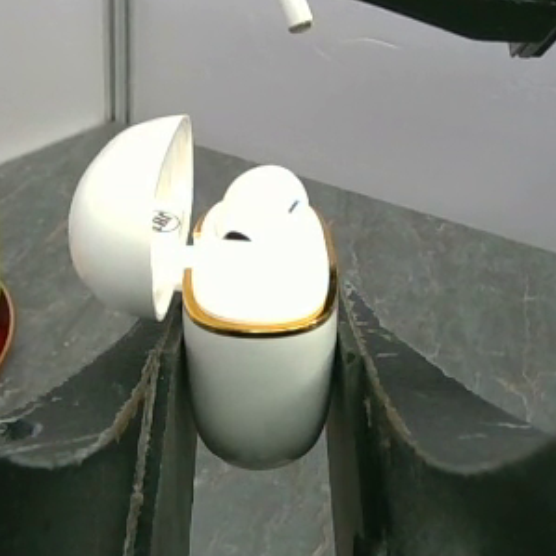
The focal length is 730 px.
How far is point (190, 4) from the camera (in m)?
0.92
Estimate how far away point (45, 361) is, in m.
0.53
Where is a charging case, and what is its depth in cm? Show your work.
Location: (253, 274)
Edge pixels: (119, 136), (326, 411)
Span in the image = √((326 - 119)² + (411 - 136)²) = 344 px
Actual span ≈ 5.3 cm
Distance from the camera = focal length · actual span / span in the image = 730 · 5.3 / 344 = 11.2 cm
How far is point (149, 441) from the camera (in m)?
0.08
